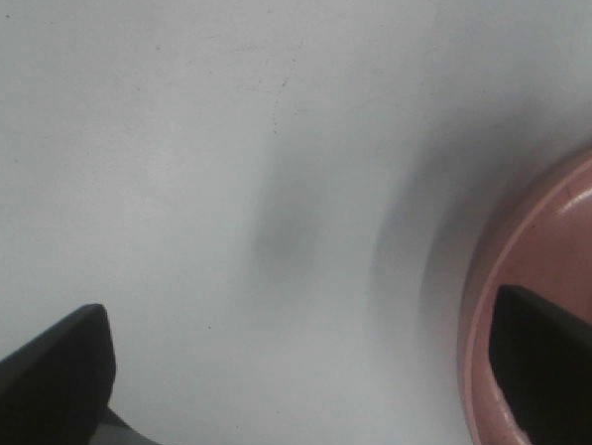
> Depth of the point at (252, 404) from the viewer? Tell me briefly.
The point at (252, 404) appears at a camera distance of 9.8 inches.
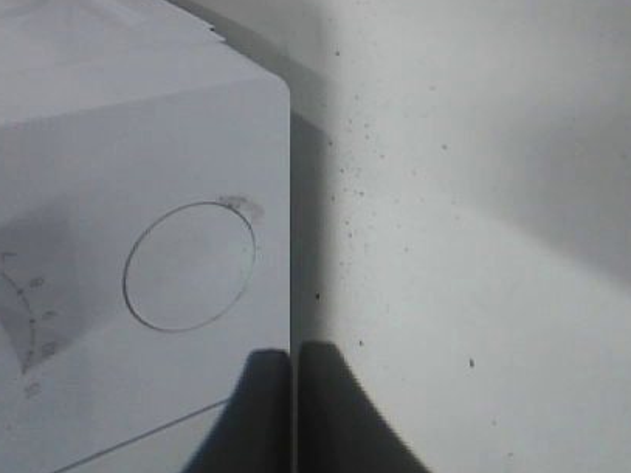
> Depth of the point at (33, 470) from the viewer? Tell me briefly.
The point at (33, 470) appears at a camera distance of 7.3 inches.
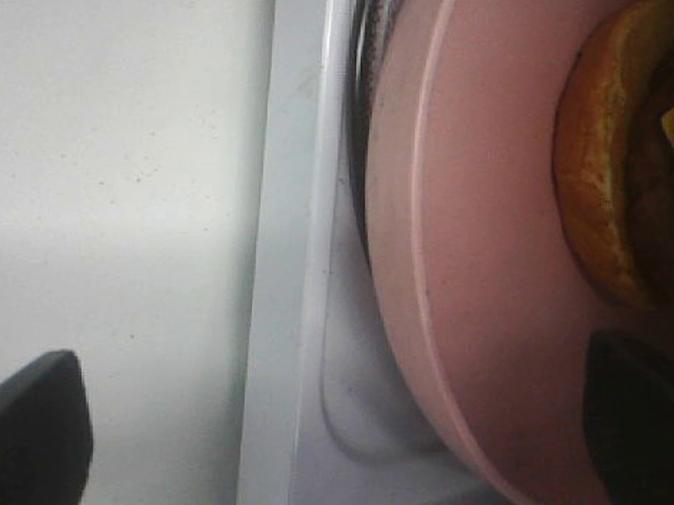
> Depth of the burger located at (670, 160) from the viewer? Tell me briefly.
The burger located at (670, 160) appears at a camera distance of 7.7 inches.
